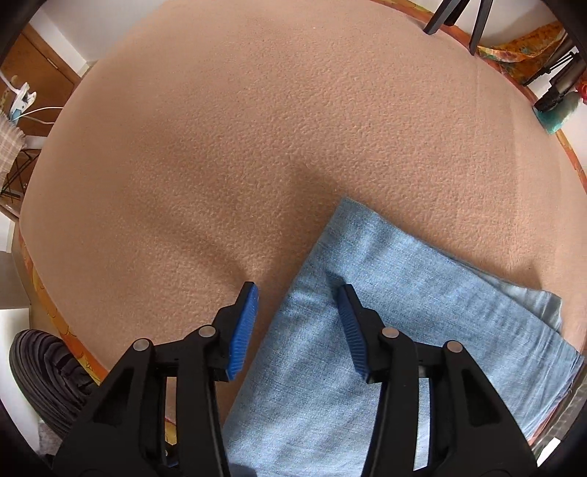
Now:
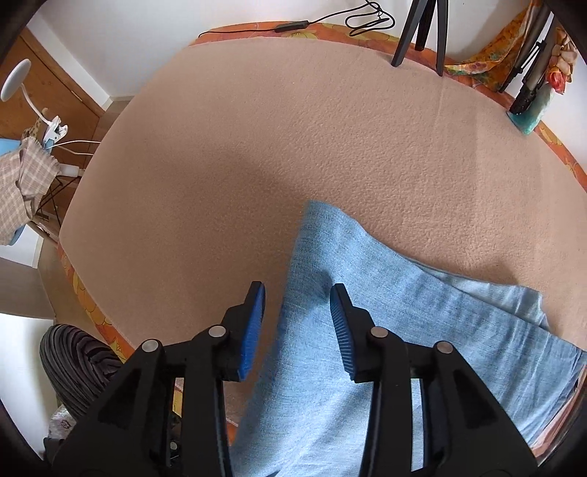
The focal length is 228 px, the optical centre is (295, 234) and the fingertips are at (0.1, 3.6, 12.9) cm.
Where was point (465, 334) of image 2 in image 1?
[505, 343]
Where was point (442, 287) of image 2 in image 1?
[493, 294]
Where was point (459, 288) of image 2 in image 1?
[508, 294]
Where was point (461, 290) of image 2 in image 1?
[509, 297]
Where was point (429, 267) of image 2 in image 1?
[478, 270]
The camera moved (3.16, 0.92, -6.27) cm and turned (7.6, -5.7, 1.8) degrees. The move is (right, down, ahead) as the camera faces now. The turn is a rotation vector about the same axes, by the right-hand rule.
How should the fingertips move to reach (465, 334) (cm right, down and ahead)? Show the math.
Match in image 1: (505, 343)
Lens distortion: too large to triangulate
Depth by eye ≈ 13.7 cm
Right of the camera ≈ 14.2 cm
Down from the camera ≈ 8.4 cm
From the fingertips = (right, down, depth) - fingertips = (14.2, 8.4, 13.7) - (0.1, 3.6, 12.9) = (14.1, 4.8, 0.8) cm
Would closing now pinch that exact spot? no
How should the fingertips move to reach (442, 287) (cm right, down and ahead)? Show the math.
Match in image 1: (493, 294)
Lens distortion: too large to triangulate
Depth by eye ≈ 15.1 cm
Right of the camera ≈ 11.8 cm
Down from the camera ≈ 4.3 cm
From the fingertips = (right, down, depth) - fingertips = (11.8, 4.3, 15.1) - (0.1, 3.6, 12.9) = (11.7, 0.7, 2.2) cm
Would closing now pinch that exact spot? no
